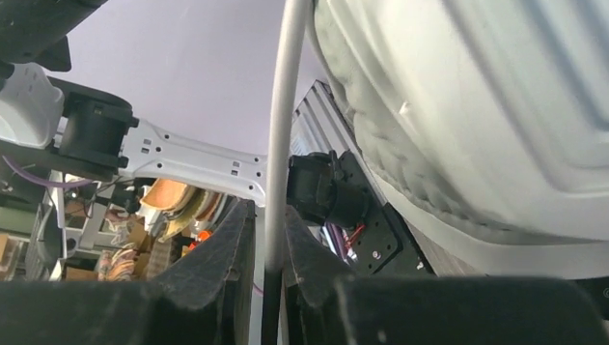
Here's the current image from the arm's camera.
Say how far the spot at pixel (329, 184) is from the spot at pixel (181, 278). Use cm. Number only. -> 47.8
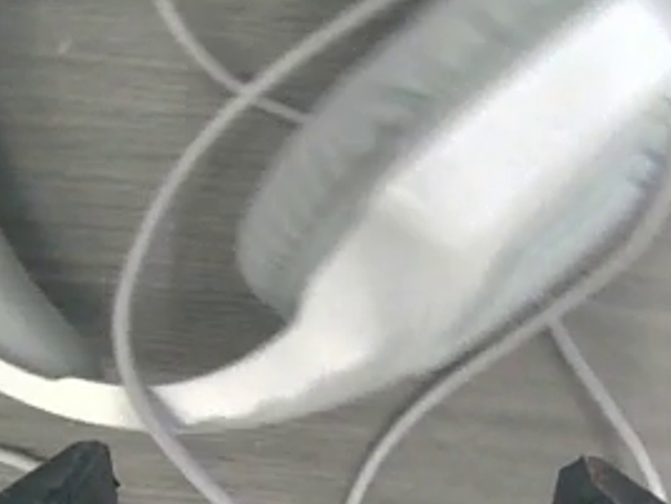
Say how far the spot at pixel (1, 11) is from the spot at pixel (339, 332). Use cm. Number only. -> 14.8
